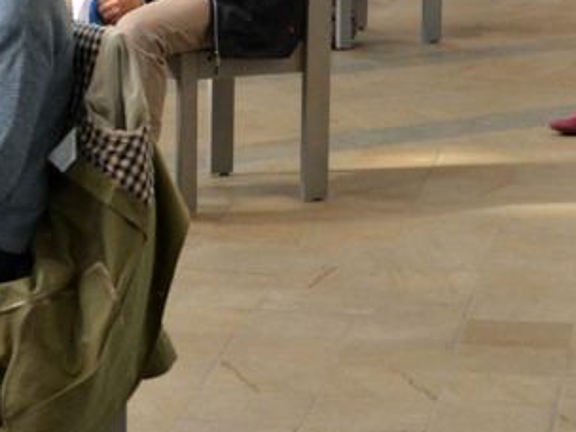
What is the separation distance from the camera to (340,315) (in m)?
5.39

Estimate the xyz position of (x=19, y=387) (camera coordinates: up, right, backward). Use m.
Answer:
(-0.26, -0.41, -3.52)

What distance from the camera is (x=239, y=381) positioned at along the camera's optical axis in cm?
485

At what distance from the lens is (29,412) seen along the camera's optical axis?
139 inches

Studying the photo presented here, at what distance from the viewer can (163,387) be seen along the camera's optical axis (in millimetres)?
4808

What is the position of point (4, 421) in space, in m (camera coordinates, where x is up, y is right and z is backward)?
(-0.31, -0.43, -3.52)

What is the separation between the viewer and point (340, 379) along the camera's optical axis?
488 centimetres

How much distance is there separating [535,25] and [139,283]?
659 centimetres

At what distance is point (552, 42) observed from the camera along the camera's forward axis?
9538mm

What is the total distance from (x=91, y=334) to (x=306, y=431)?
1.06m

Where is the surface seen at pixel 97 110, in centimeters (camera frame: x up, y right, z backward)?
(17, -30, -365)

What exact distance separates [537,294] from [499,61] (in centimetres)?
357

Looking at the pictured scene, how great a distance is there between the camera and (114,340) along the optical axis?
3.58 metres

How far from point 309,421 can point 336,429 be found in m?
0.07

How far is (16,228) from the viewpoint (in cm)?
369

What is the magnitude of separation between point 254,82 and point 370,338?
3496 millimetres

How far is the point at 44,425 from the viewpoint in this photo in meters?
3.53
